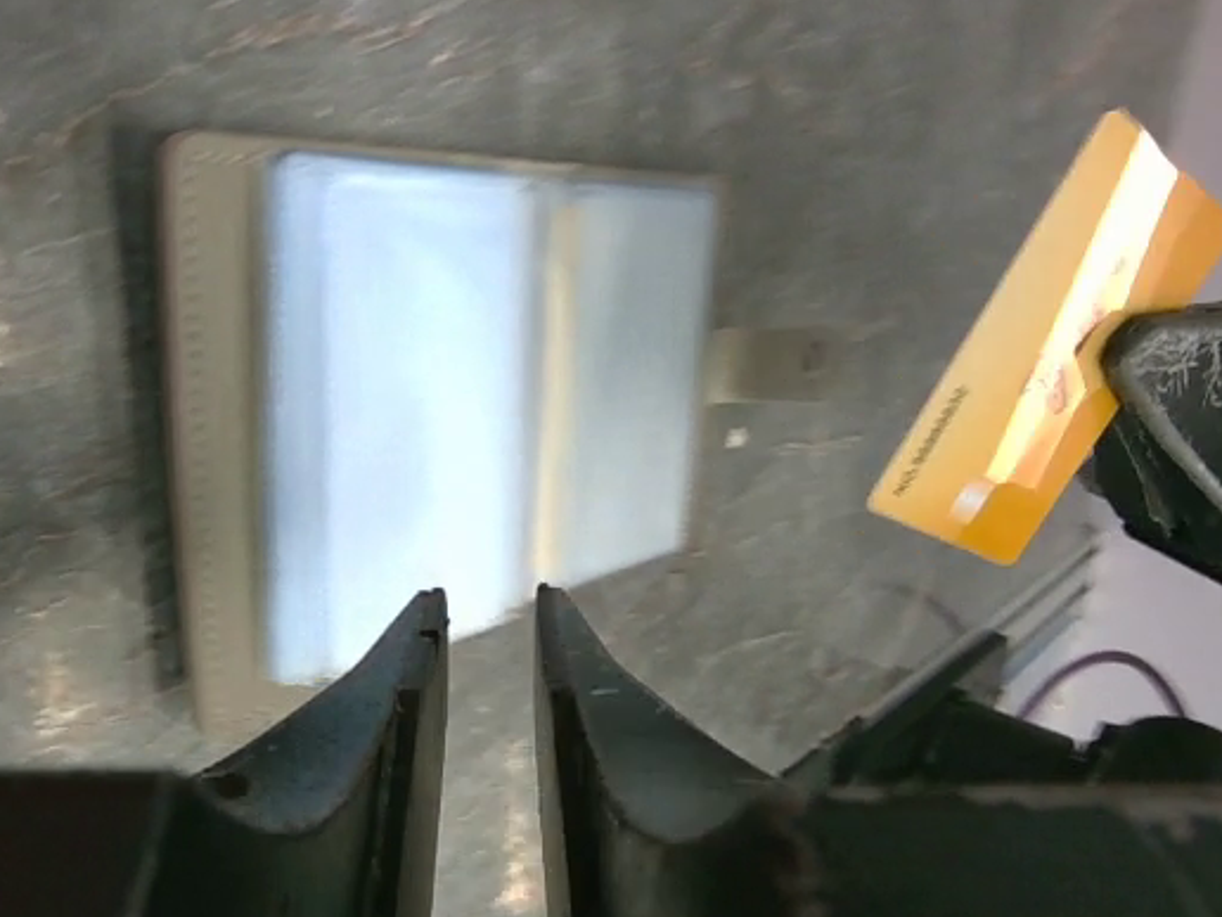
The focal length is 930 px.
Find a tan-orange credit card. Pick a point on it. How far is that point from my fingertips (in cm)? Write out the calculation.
Where the fingertips would meet: pixel (487, 618), depth ~ 14.9 cm
Tan-orange credit card: pixel (1130, 238), depth ~ 18.4 cm
Forward = object depth - fingertip depth = 18.4 - 14.9 = 3.5 cm
Right of the fingertips ~ 12.8 cm
Down from the fingertips ~ -7.1 cm
Total distance = sqrt(forward**2 + right**2 + down**2) = sqrt(3.5**2 + 12.8**2 + (-7.1)**2) = 15.0 cm
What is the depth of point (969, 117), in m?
0.353
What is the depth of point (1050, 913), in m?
0.030
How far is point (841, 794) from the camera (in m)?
0.033
